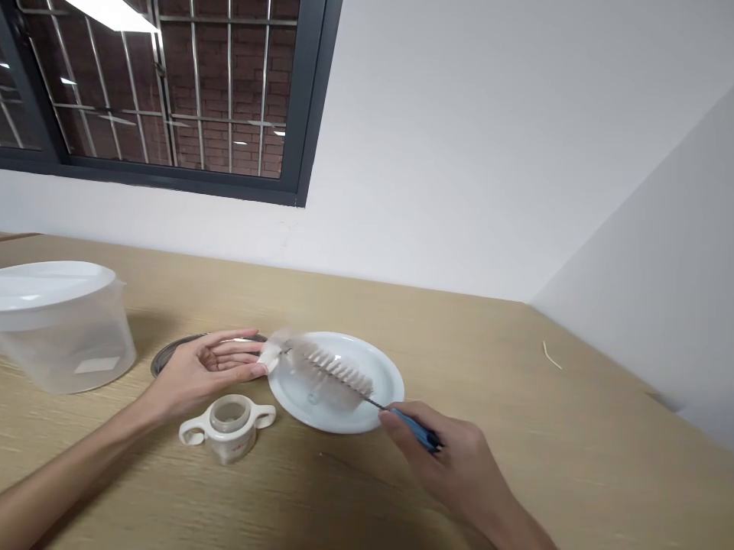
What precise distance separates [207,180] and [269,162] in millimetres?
901

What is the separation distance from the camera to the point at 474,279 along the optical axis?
1170 millimetres

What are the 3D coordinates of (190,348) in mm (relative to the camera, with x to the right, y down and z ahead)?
(-191, 107, 221)

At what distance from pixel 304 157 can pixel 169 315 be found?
2.140 feet

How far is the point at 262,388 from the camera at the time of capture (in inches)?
13.44

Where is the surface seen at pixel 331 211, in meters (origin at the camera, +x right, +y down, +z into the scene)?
(-0.171, -0.401, 1.121)

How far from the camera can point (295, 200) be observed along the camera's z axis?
0.701 m

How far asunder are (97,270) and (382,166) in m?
1.126

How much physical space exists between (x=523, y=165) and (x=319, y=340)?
1.119 metres

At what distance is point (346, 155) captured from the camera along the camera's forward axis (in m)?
1.063

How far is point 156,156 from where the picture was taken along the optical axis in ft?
4.395

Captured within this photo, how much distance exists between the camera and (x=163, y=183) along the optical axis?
0.633 m

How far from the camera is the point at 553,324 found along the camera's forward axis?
0.864 metres

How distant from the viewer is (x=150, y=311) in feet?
1.427

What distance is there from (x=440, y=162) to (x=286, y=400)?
118.3 cm

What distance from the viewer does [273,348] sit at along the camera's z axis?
9.71 inches

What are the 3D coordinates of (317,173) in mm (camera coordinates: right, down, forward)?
(-225, -611, 1055)

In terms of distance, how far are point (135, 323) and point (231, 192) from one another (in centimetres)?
56.8
